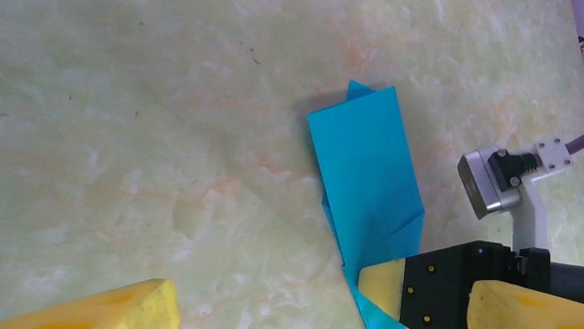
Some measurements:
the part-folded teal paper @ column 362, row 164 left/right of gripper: Right.
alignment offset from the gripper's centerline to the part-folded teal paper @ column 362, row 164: Right by 26 millimetres, down by 67 millimetres.
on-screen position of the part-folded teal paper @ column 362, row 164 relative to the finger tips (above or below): Above.
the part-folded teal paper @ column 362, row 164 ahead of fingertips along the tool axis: 166 millimetres.
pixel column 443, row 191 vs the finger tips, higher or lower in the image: Higher.
